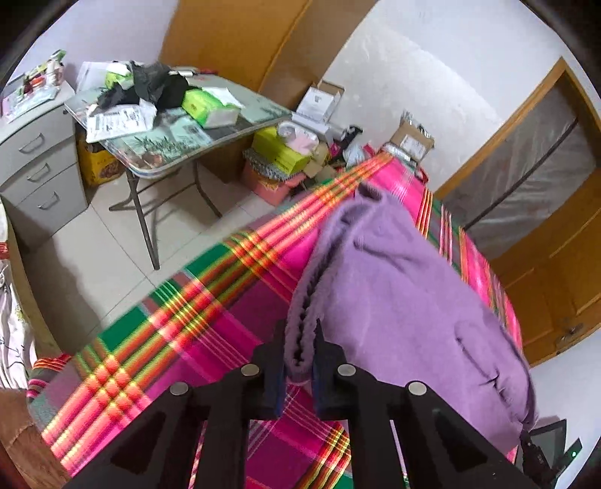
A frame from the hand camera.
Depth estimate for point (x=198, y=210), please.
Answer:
Its depth is about 1016 millimetres.
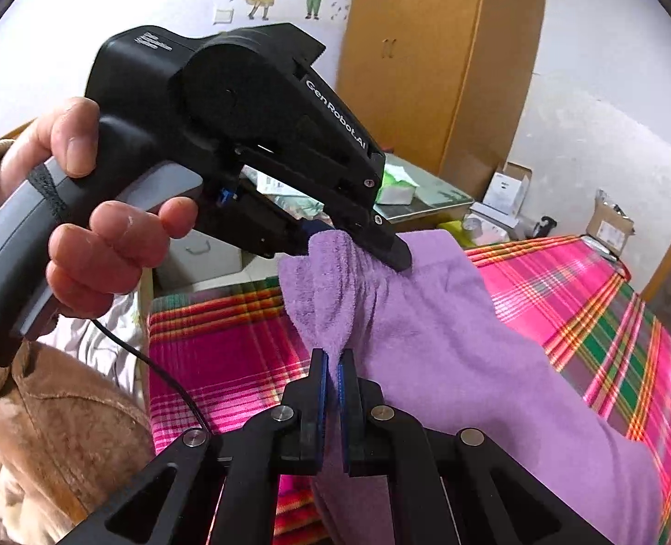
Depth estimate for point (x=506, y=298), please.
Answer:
Its depth is about 251 millimetres.
